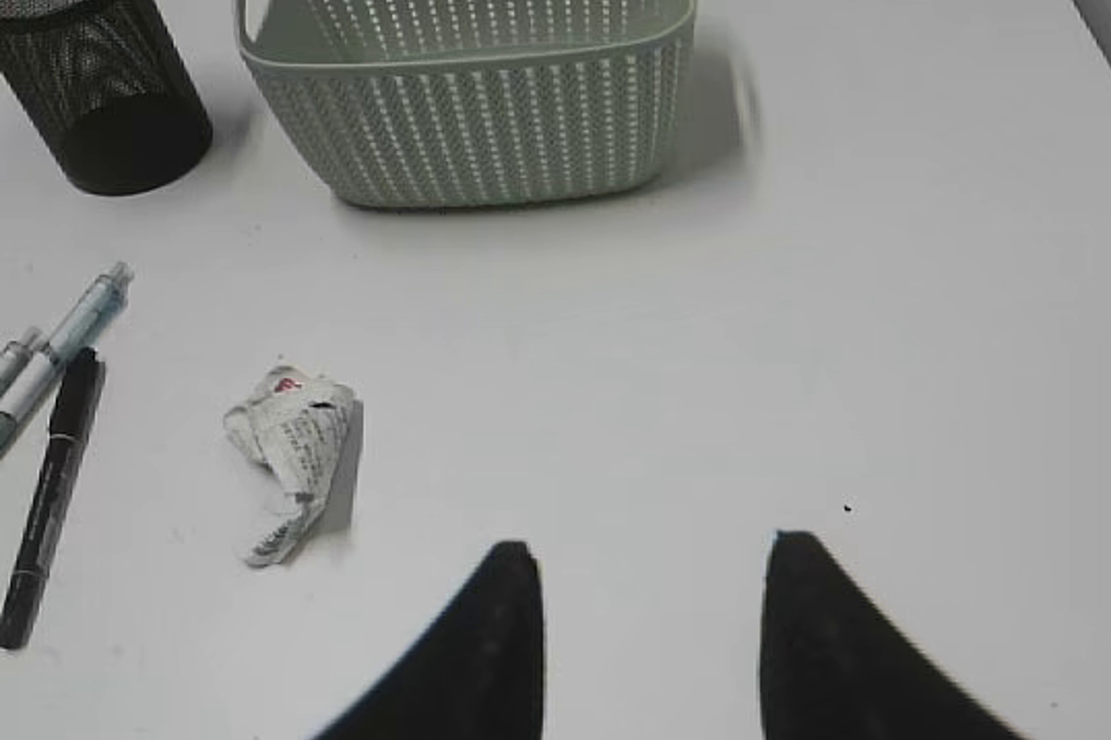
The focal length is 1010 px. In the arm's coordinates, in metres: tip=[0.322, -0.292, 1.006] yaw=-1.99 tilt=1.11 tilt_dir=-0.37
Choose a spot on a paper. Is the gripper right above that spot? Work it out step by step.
Paper: pixel (292, 455)
Going straight down, the gripper lands: below the picture
Offset right in the picture ≈ -0.149 m
Offset up in the picture ≈ 0.170 m
Picture right, in the arm's axes = (cos(yaw), sin(yaw)) = (cos(-1.99), sin(-1.99)) = (-0.407, -0.913)
Picture up, in the arm's axes = (-sin(yaw), cos(yaw)) = (0.913, -0.407)
Move = offset right * picture right + offset up * picture up = -0.149 * (-0.407, -0.913) + 0.170 * (0.913, -0.407) = (0.216, 0.067) m
Target = tip + move = (0.322, -0.292) + (0.216, 0.067) = (0.538, -0.225) m
Distance to move = sqrt(0.216^2 + 0.067^2) = 0.226 m
Lined up (within 0.02 m)? 0.226 >= 0.02, so no
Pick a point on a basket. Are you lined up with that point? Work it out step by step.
Basket: pixel (496, 71)
Going straight down, the gripper lands: below the picture
Offset right in the picture ≈ -0.072 m
Offset up in the picture ≈ 0.316 m
Picture right, in the arm's axes = (cos(yaw), sin(yaw)) = (cos(-1.99), sin(-1.99)) = (-0.407, -0.913)
Picture up, in the arm's axes = (-sin(yaw), cos(yaw)) = (0.913, -0.407)
Move = offset right * picture right + offset up * picture up = -0.072 * (-0.407, -0.913) + 0.316 * (0.913, -0.407) = (0.318, -0.063) m
Target = tip + move = (0.322, -0.292) + (0.318, -0.063) = (0.640, -0.355) m
Distance to move = sqrt(0.318^2 + (-0.063)^2) = 0.324 m
Lined up (within 0.02 m)? 0.324 >= 0.02, so no
